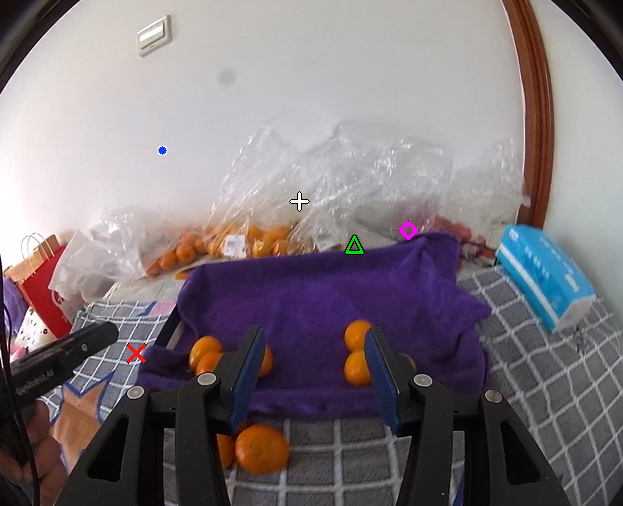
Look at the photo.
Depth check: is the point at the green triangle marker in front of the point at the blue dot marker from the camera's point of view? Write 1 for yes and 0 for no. 1
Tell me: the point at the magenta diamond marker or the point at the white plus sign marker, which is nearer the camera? the point at the magenta diamond marker
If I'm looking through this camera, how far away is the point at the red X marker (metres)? 0.252 m
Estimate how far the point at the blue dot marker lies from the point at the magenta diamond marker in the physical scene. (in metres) 0.510 m
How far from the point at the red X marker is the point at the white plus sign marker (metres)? 0.345 m
